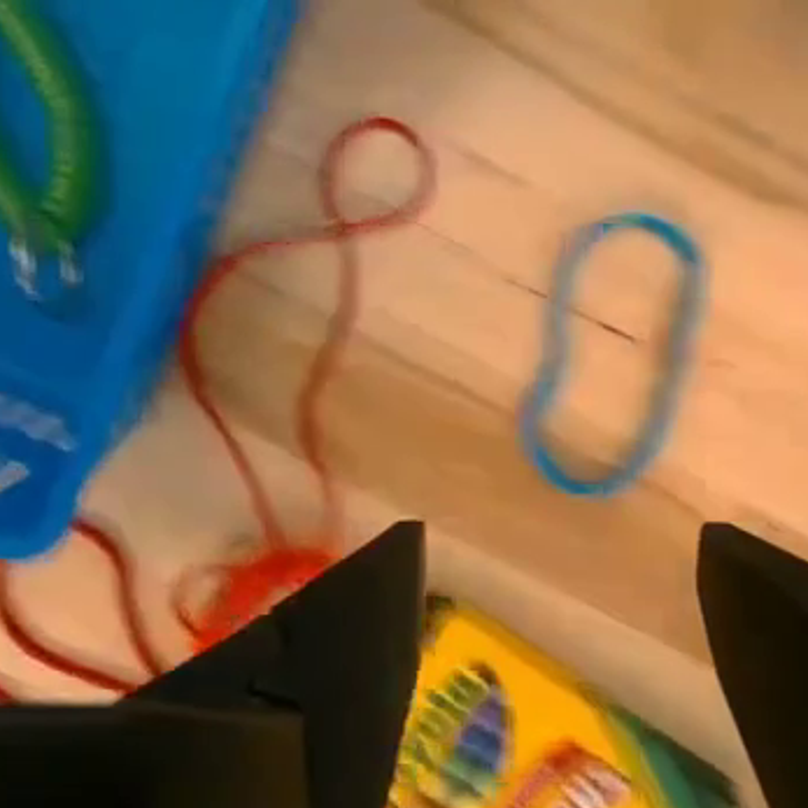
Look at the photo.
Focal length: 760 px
Q: Because of the yellow-and-green crayon box near <529, 764>, which side of the frame is the risky lane, right or left?
a. left
b. right
A: b
Q: Would a small pan to the right move the yellow-and-green crayon box near <529, 764> closer to the edge of the picture?
a. no
b. yes
A: a
